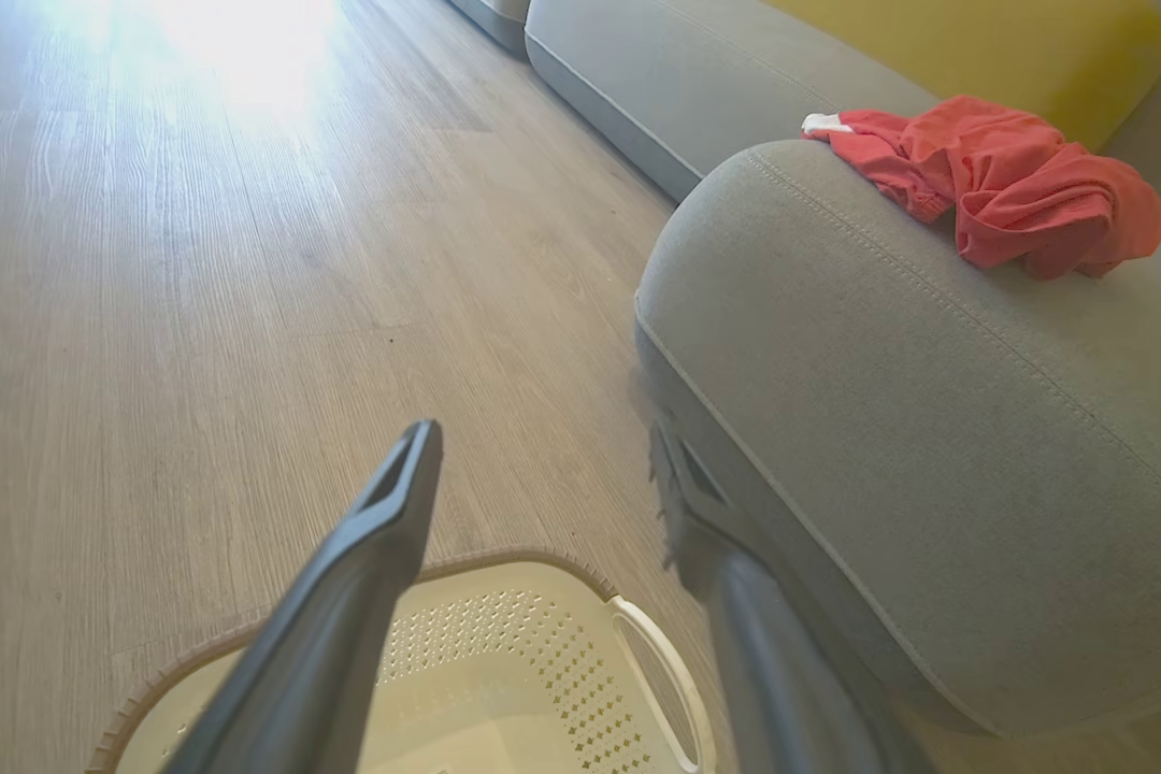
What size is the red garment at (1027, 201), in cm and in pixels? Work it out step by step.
Real size ≈ 27.2 cm
Edge pixels: (857, 111), (1131, 257)
Size in the image = √((1131 − 857)² + (257 − 111)²) = 310 px
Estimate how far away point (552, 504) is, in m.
0.566
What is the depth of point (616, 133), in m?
1.249
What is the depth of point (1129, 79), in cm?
100.9
